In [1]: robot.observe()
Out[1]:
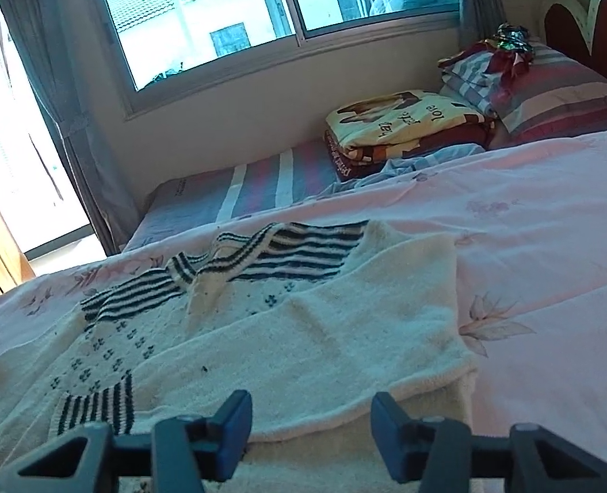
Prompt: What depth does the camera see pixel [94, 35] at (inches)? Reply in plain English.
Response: 67.3 inches, roughly.

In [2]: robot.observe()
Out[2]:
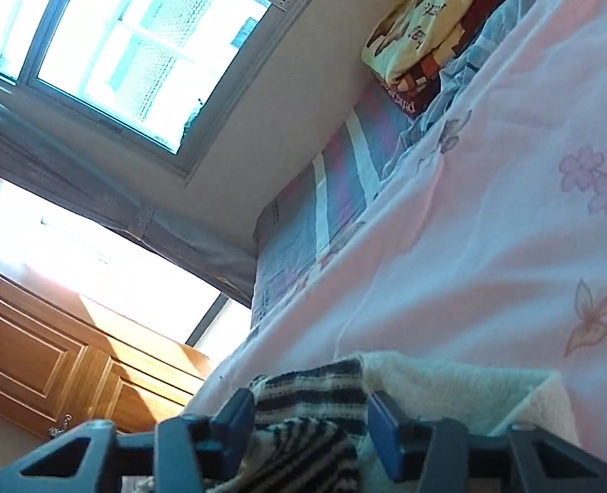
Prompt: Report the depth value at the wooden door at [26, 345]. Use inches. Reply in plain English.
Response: About 79.4 inches from the camera.

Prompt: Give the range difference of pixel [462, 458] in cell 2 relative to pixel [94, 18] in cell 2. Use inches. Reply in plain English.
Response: That's about -59.3 inches.

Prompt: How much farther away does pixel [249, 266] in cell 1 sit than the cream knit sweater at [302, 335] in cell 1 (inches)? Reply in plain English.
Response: My estimate is 4.6 inches.

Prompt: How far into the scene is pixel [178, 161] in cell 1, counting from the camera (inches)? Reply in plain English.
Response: Depth: 77.7 inches.

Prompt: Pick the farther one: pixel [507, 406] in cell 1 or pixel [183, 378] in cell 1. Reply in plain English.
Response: I think pixel [183, 378] in cell 1.

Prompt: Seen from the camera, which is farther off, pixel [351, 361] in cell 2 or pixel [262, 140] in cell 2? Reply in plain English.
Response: It would be pixel [262, 140] in cell 2.

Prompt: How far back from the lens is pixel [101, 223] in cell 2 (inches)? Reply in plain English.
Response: Looks like 71.2 inches.

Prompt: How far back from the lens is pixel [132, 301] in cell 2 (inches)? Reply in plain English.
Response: Maybe 115.0 inches.

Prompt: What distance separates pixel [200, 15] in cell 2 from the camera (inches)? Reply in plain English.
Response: 64.4 inches, roughly.

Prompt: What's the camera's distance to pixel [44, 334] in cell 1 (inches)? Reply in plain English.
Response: Roughly 17.1 inches.

